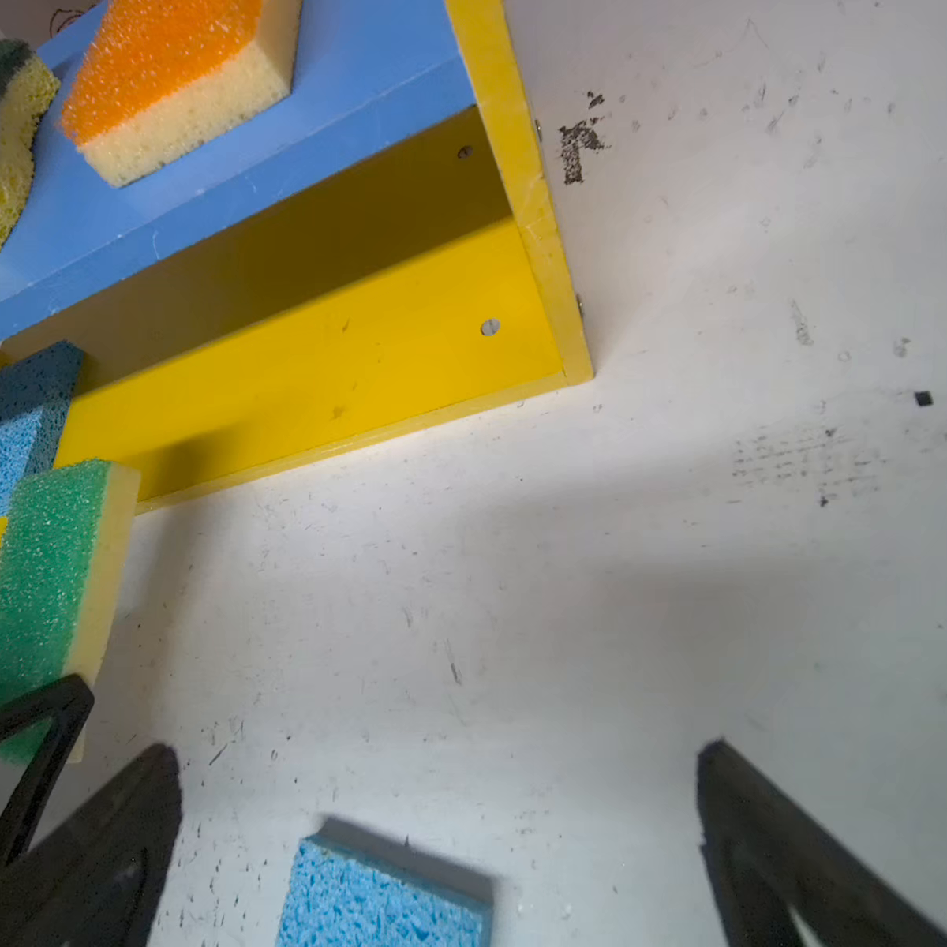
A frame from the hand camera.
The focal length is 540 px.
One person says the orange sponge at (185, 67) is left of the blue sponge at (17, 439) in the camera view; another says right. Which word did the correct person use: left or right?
right
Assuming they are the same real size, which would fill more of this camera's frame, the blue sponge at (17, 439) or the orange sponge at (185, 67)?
the orange sponge
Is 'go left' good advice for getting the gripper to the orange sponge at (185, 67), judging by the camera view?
yes
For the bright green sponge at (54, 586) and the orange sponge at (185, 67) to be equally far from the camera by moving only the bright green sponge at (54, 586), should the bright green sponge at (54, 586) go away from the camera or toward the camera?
toward the camera
